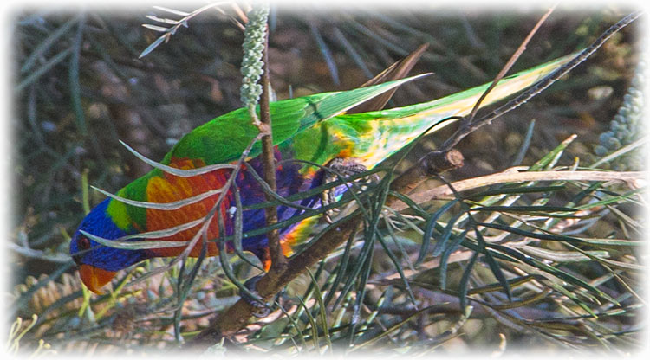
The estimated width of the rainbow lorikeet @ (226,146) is 8.6 centimetres.
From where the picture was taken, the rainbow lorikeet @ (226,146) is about 51.2 centimetres away.
